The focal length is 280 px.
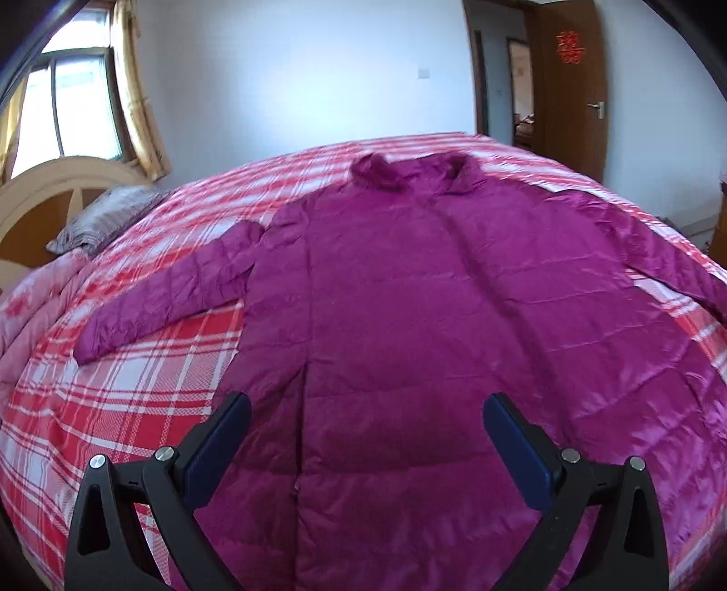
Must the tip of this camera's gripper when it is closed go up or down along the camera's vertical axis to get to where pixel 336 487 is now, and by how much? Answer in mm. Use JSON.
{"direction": "down", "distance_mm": 56}

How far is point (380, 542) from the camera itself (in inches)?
3.99

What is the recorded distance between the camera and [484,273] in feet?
0.769

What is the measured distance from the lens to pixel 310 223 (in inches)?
14.27

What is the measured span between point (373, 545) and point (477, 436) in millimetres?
80

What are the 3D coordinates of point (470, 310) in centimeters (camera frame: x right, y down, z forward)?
(8.2, -0.1, 20.5)

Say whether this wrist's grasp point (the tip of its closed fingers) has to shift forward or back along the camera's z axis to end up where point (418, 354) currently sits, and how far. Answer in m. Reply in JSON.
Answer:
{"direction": "forward", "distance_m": 0.052}

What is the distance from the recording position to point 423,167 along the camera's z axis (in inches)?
17.63

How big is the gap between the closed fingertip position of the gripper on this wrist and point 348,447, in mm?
41

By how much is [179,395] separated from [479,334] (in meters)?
0.250

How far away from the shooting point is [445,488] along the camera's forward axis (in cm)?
11.7

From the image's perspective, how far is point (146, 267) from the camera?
1.432 ft

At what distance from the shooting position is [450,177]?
1.379 feet

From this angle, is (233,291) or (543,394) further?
(233,291)

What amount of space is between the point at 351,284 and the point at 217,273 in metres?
0.181

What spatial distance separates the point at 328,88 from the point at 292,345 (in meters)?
2.174

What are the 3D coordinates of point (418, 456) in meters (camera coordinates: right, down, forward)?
(0.029, 0.076, 0.132)

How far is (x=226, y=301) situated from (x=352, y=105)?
2.051 m

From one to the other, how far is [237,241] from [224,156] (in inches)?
81.09

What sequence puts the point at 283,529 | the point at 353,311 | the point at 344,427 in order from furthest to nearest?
the point at 353,311 > the point at 344,427 > the point at 283,529

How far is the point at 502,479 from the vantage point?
11.4cm

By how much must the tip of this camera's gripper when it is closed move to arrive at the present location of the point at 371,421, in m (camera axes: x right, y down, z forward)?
(0.005, 0.027, 0.021)

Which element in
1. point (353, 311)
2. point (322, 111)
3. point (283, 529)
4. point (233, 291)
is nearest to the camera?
point (283, 529)

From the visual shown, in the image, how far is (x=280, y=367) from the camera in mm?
191

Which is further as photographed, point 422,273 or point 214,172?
point 214,172

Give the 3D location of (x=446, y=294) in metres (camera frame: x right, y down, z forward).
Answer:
(0.067, -0.013, 0.222)

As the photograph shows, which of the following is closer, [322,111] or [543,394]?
[543,394]
